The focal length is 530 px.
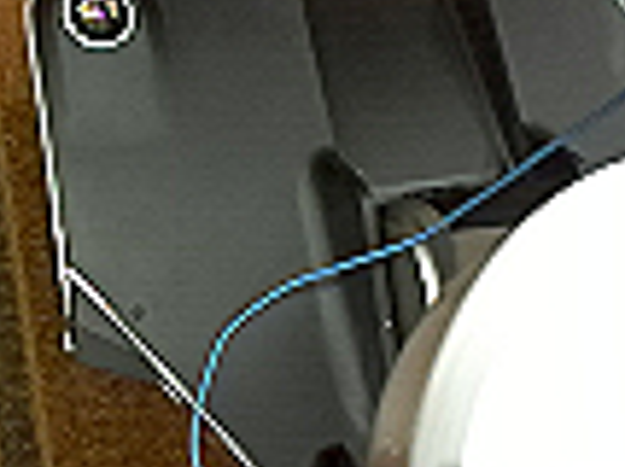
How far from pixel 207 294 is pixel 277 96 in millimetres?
176

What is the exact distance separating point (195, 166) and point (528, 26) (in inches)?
14.49

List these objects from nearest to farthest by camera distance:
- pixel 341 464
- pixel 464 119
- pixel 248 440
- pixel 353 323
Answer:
pixel 341 464 < pixel 248 440 < pixel 353 323 < pixel 464 119

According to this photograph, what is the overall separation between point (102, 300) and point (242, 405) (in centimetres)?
12.6

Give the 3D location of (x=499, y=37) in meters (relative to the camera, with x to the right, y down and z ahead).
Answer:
(0.183, -0.193, 0.537)

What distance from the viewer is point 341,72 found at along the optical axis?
50.0 cm

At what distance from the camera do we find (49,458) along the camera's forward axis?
0.632m

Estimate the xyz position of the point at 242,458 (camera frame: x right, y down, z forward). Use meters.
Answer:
(-0.048, 0.154, 0.359)

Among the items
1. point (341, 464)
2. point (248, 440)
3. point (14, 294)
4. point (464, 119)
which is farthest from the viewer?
point (14, 294)

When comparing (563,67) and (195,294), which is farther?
(563,67)

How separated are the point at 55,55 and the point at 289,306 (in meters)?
0.269

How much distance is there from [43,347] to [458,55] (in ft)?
1.915

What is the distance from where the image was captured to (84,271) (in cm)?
37.7

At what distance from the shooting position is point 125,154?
16.04 inches

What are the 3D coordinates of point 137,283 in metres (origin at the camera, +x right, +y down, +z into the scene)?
(-0.130, 0.037, 0.386)

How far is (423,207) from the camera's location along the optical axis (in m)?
0.457

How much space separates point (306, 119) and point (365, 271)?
0.446 ft

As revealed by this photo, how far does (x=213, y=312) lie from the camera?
0.391 meters

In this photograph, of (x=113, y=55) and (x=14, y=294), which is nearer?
(x=113, y=55)

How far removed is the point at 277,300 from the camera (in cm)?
39.9

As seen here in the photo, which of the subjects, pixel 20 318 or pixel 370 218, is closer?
pixel 370 218

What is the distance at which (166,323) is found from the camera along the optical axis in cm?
38.1

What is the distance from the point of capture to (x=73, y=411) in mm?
643
